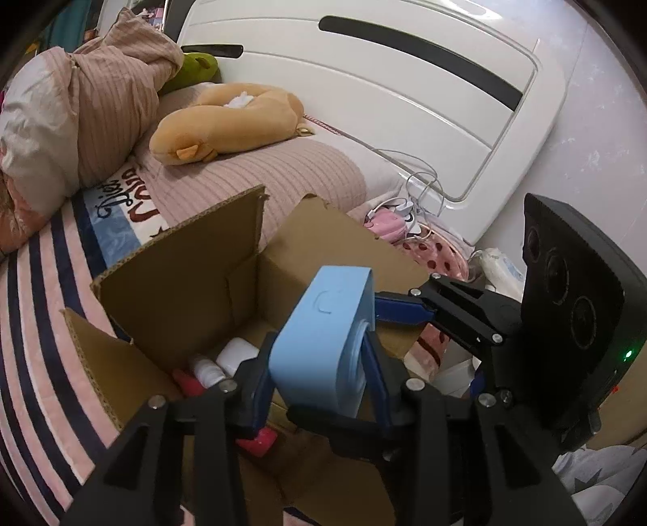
Q: How far does the camera sit from the white bottle at pixel (239,352), in inches? Digits only.
A: 9.4
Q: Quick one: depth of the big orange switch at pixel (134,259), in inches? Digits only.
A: Big orange switch not found.
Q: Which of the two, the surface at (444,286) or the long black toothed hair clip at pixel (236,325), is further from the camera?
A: Not in view.
Q: Give the pixel coordinates of the open cardboard box.
A: (194,283)
Q: The surface at (441,188) — depth, in inches? Digits only.
A: 18.9
Q: Need to know if the surface at (187,181) is further from the camera than the surface at (132,338).
A: Yes.
